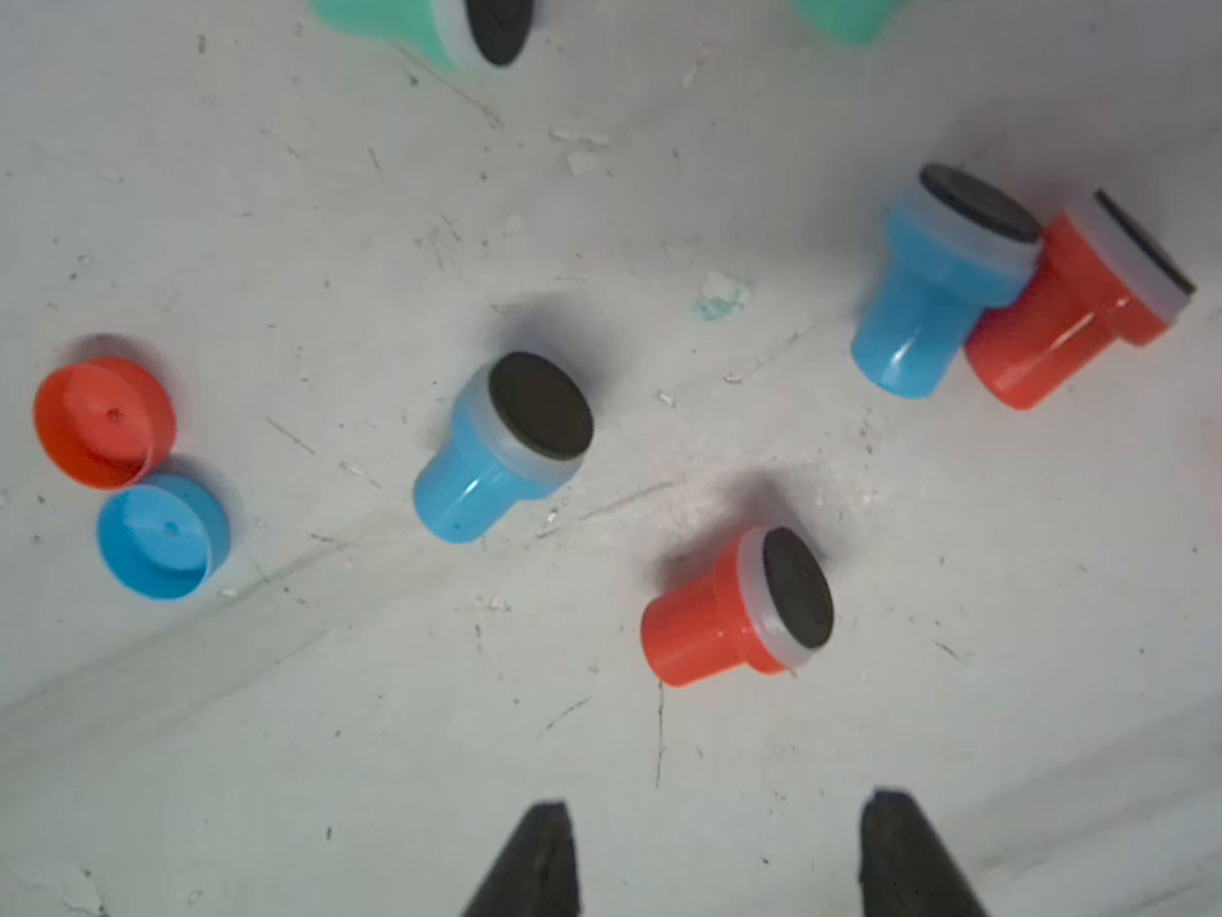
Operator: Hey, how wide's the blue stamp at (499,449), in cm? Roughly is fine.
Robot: approximately 2 cm
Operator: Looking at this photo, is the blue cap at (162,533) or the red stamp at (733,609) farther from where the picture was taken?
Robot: the blue cap
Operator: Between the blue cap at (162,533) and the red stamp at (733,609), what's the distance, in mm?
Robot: approximately 132 mm
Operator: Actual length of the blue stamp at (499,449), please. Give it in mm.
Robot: approximately 39 mm
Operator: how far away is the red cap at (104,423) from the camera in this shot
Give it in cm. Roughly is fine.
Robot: approximately 19 cm
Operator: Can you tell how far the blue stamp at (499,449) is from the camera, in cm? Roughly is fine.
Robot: approximately 16 cm
